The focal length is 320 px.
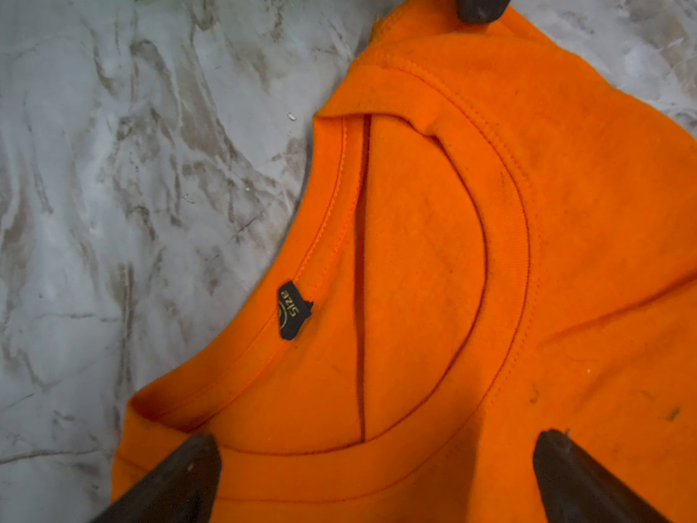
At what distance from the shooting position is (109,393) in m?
0.160

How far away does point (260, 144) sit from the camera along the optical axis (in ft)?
0.498

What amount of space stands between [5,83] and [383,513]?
255mm

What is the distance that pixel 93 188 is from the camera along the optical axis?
165 mm

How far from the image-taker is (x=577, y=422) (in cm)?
11.1

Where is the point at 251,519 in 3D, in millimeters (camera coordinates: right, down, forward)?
(-37, 93, 127)

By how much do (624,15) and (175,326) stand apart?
23.5cm

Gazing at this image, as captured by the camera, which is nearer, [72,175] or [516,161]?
[516,161]

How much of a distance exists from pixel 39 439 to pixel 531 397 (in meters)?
0.220

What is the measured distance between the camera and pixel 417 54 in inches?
4.66

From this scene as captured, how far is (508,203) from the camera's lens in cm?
11.3

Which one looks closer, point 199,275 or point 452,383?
point 452,383

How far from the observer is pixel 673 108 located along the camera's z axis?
12.2 cm

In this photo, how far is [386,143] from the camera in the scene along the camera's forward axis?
12.3 cm

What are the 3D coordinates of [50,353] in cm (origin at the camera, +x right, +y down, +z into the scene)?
(-13.9, 4.1, 16.5)

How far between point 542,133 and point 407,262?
6.9cm

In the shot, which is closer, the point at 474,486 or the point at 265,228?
the point at 474,486

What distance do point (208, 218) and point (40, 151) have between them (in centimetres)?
9.1

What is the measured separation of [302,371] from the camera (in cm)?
13.0

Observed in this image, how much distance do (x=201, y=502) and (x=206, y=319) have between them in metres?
0.078

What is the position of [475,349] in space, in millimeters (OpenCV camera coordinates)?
(48, 31, 115)
